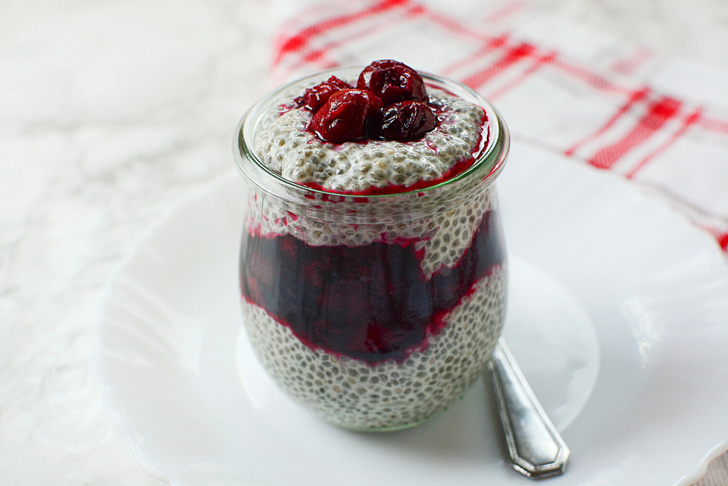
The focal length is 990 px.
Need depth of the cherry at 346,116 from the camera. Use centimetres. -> 23.6 cm
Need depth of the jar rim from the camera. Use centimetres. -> 23.7 cm
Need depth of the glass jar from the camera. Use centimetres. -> 23.9 cm
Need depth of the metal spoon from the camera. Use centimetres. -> 27.0 cm
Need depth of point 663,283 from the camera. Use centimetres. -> 31.2 cm
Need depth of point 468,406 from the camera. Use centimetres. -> 28.1 cm
